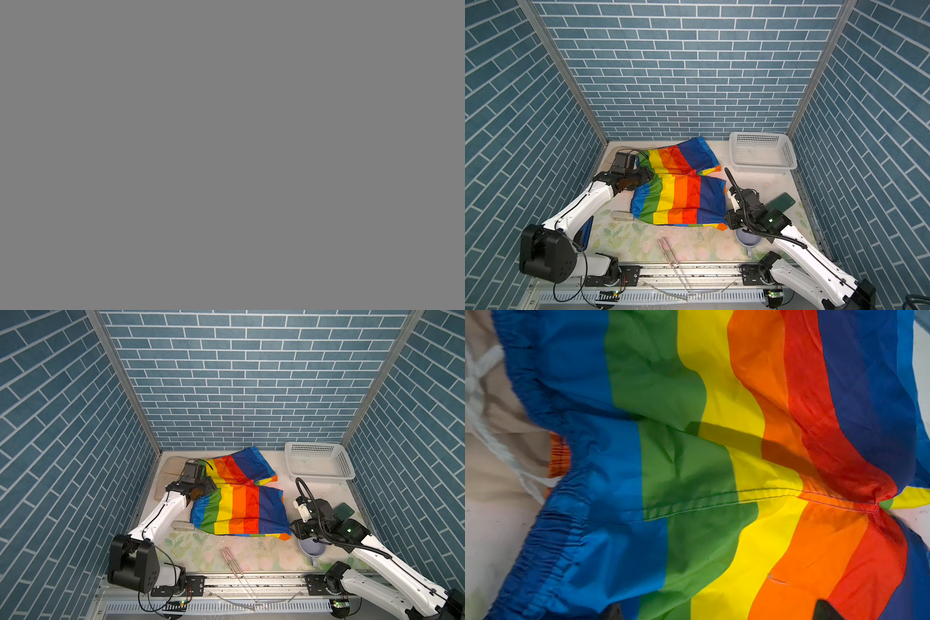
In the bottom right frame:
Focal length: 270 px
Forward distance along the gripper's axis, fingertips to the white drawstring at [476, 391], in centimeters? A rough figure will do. 10 centimeters
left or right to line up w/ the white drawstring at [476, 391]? Left
